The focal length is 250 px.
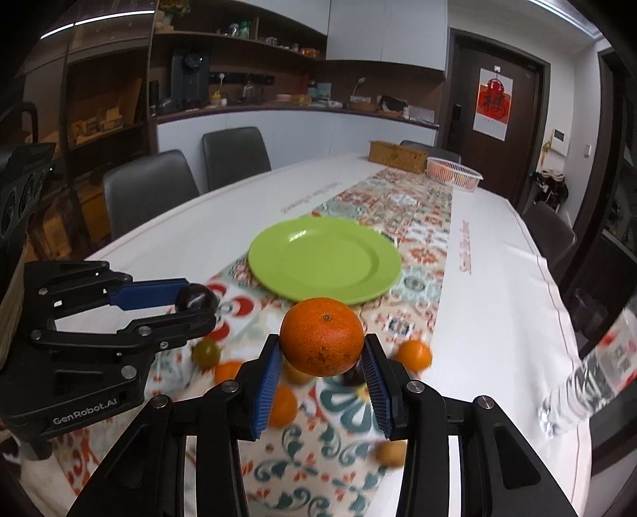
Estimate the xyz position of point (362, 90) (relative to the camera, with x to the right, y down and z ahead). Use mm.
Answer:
(372, -1684, 1776)

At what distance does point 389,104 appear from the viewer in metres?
1.705

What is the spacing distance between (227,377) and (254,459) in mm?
72

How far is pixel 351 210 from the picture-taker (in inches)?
20.77

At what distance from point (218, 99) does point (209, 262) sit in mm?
1458

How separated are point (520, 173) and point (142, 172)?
2747 millimetres

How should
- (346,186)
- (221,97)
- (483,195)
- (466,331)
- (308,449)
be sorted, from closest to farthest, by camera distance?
(308,449) < (466,331) < (346,186) < (483,195) < (221,97)

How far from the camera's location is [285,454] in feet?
0.501

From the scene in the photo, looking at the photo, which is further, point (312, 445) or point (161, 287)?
point (312, 445)

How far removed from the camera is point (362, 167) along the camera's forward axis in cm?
89.2

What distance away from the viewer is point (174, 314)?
113mm

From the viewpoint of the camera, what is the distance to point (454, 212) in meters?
0.603

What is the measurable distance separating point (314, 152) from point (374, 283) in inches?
69.81

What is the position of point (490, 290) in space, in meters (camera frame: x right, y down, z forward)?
(0.277, 0.028, 0.335)

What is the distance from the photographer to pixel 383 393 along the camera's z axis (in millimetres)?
77

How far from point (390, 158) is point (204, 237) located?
0.873 metres

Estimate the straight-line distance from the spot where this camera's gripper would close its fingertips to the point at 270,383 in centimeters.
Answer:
4.6

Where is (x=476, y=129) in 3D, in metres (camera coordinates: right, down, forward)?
(1.412, -1.327, 1.633)

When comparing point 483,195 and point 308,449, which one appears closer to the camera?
point 308,449

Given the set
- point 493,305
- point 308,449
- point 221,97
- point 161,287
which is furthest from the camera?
point 221,97

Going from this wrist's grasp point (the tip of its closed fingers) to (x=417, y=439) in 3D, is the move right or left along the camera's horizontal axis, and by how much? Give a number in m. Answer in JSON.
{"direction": "right", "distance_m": 0.025}

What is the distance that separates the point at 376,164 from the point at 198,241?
0.854 meters

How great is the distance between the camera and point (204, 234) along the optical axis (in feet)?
1.348

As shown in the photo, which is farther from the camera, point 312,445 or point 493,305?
point 493,305

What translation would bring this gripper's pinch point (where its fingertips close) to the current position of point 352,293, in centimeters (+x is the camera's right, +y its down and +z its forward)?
(3.4, -1.3, 15.6)

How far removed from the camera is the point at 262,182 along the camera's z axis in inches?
26.23

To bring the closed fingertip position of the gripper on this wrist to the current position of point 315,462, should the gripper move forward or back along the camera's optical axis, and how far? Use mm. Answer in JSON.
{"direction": "forward", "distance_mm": 20}
